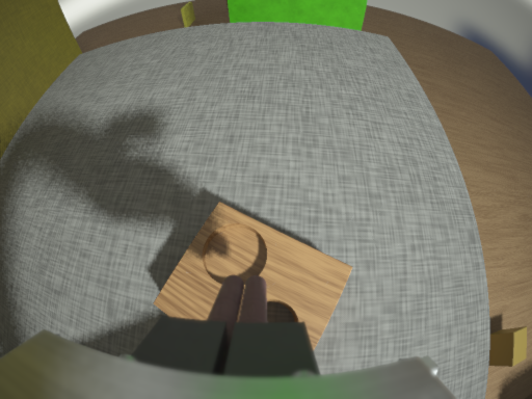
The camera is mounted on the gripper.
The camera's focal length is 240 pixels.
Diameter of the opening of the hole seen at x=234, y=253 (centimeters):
4 cm
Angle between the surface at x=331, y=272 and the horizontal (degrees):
0 deg
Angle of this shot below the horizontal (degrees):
62 deg
